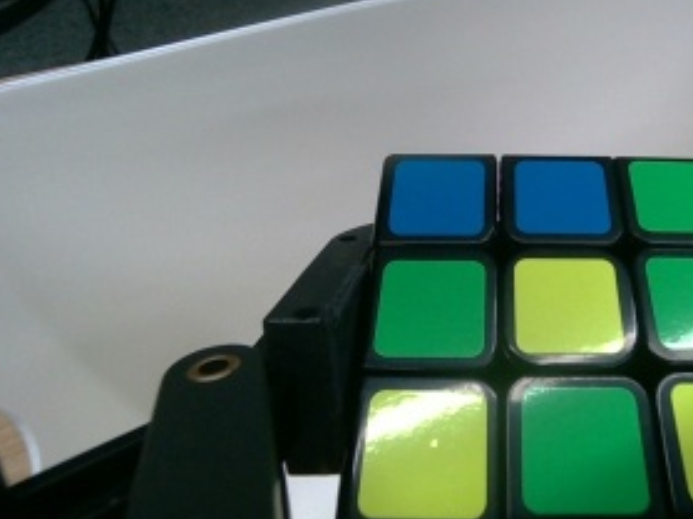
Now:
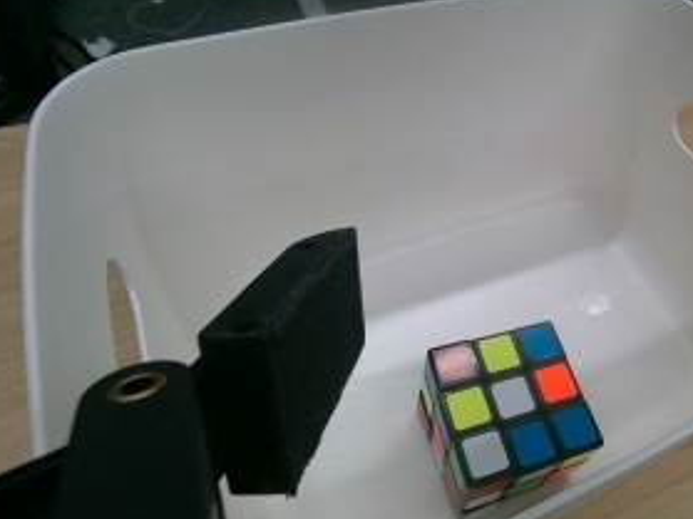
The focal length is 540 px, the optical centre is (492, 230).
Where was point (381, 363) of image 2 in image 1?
[388, 429]
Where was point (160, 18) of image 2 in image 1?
out of view
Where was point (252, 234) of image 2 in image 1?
[217, 286]
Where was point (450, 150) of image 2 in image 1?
hidden
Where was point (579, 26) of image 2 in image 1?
[681, 1]
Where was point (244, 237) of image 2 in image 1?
[207, 290]
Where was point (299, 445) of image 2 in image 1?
on the gripper
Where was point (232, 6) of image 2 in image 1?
out of view
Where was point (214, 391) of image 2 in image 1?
on the gripper
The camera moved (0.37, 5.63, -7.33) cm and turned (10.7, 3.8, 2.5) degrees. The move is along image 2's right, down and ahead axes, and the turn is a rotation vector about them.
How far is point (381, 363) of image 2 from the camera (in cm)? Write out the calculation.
In image 1: (388, 429)
Lens distortion: small
With the camera's turn undone = (388, 429) rotated by (-10.7, -3.8, -2.5) degrees = (351, 564)
Shift in y = 564 - 363 = 201 px
Pixels from centre = 564 - 230 = 334 px
Depth = (focal length * move down - pixels from centre * move ahead) / shift = (540 * 5.63 - 334 * (-7.33)) / 201 = (3040.2 - (-2448.22)) / 201 = 5488.42 / 201 = 27.3 cm
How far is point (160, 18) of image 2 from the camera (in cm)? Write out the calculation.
In image 1: out of view, so can't triangulate
Depth by eye ≈ 142.9 cm
